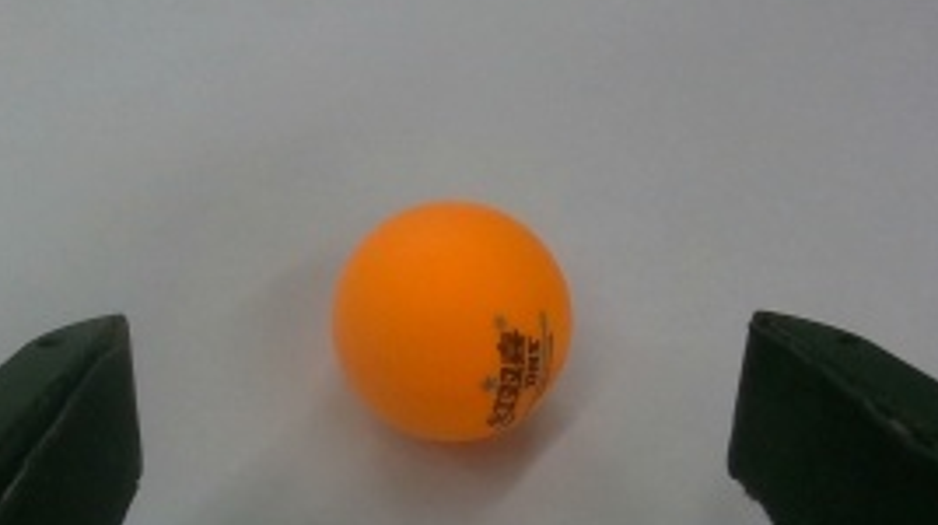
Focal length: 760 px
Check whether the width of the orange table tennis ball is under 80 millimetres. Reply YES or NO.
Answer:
YES
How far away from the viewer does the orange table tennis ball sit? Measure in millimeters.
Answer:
112 millimetres
